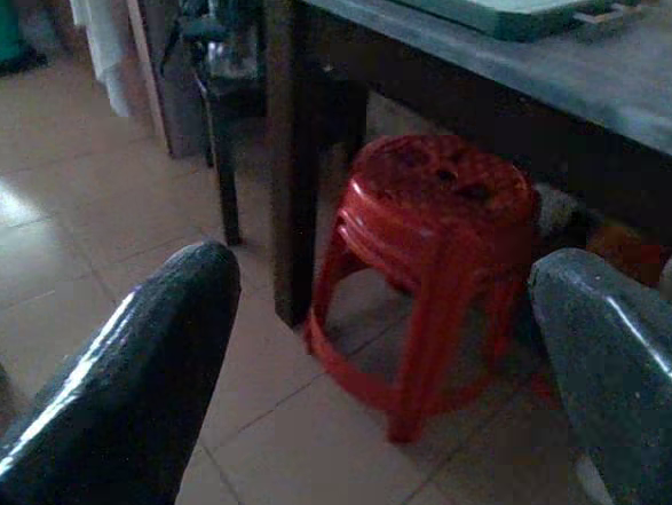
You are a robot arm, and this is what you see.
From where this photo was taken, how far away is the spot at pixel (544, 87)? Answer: 0.338 m
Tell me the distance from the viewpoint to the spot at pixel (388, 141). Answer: 0.747 m
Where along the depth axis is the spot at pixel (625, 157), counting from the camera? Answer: 0.329 m
